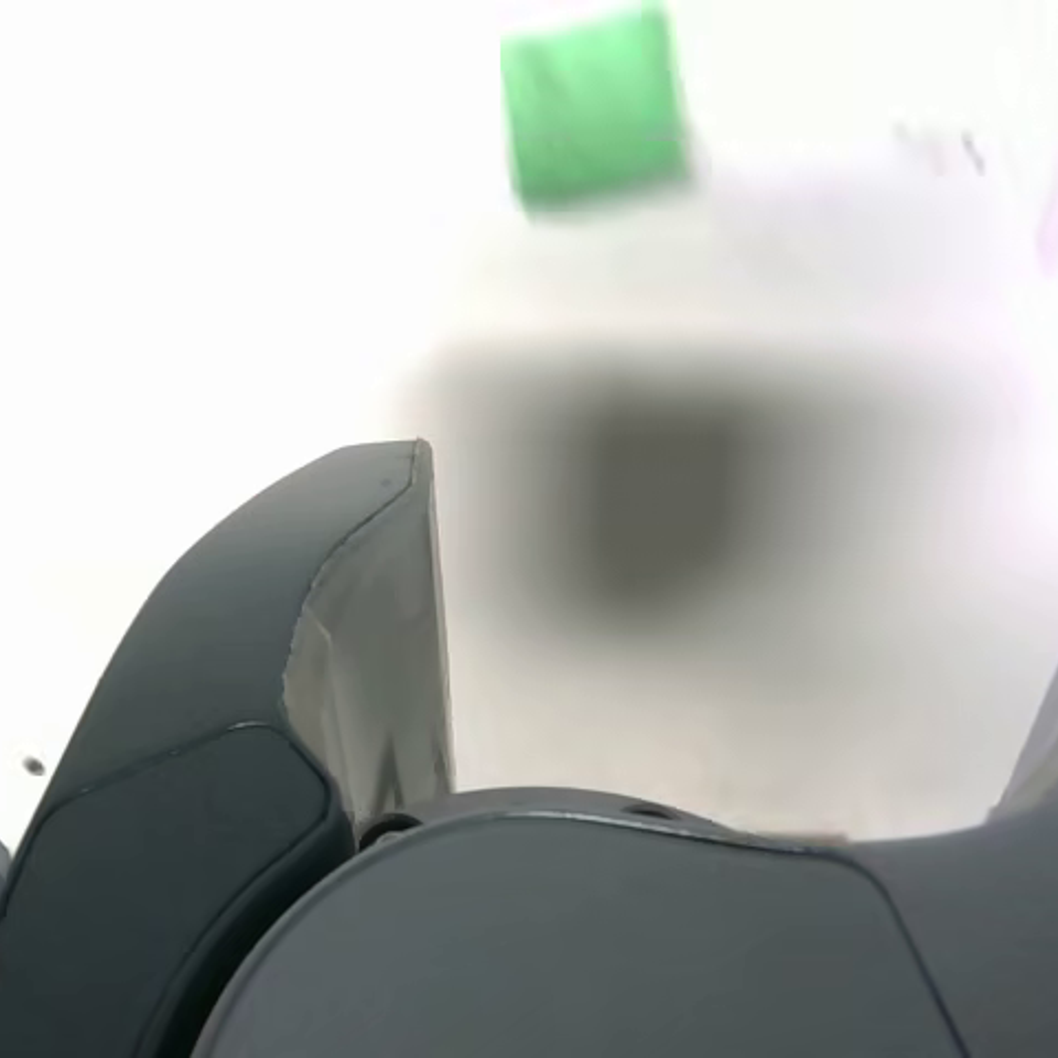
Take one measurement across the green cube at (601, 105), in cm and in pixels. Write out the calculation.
Actual size ≈ 4.6 cm
Endpoints: (508, 120), (680, 93)
Size in pixels = √((680 - 508)² + (120 - 93)²) = 174 px
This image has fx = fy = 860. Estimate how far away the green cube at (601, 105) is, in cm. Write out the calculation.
Distance = focal length · actual size / size in pixels = 860 · 4.6 / 174 = 22.7 cm
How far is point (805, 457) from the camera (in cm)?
26.9
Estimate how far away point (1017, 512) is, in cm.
27.1
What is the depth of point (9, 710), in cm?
34.1
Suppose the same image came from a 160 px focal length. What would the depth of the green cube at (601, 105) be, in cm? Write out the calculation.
Distance = focal length · actual size / size in pixels = 160 · 4.6 / 174 = 4.2 cm
